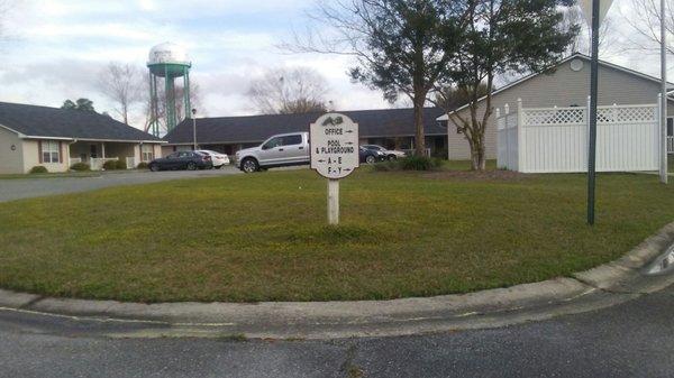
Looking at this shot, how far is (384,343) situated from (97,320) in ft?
8.54

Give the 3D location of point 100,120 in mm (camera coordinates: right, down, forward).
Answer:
(-19290, -5590, 49094)

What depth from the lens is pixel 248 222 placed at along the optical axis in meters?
8.93

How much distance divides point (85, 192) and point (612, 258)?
12.9 metres

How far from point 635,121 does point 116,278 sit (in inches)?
602

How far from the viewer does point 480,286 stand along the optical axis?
232 inches

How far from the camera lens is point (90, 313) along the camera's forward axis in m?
5.50

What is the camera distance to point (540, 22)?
696 inches

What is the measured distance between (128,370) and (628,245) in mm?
6096

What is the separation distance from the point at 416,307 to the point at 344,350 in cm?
115

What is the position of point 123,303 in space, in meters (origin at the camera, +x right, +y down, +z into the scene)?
(-2.01, 1.07, 5.64)

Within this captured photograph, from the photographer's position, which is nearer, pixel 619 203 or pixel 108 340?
pixel 108 340

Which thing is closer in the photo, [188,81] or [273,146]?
[273,146]

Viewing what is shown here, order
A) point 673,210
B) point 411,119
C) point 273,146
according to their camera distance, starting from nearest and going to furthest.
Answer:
point 673,210, point 273,146, point 411,119

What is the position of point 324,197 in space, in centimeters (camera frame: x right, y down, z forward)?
(-25, 17, 1152)

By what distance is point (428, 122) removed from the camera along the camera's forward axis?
50.2 metres

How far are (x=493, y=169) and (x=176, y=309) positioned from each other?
51.8 feet

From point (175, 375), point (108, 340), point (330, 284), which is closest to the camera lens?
point (175, 375)

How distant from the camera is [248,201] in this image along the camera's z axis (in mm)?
11195

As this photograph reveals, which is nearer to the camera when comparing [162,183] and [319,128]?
[319,128]

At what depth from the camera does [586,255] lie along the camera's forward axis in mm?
6984

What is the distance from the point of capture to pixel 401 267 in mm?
6484

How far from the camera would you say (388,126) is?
52.5m
